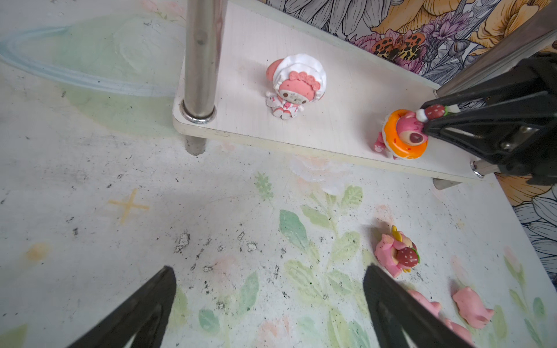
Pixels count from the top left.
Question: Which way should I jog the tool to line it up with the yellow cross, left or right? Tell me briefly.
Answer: Hmm, left.

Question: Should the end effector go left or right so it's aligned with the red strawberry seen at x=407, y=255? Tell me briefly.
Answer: right

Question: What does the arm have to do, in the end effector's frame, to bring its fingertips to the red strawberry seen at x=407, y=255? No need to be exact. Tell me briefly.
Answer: It's 16 cm right, 10 cm down and 10 cm forward.

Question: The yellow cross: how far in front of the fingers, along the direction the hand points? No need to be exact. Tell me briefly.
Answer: 9 cm forward.

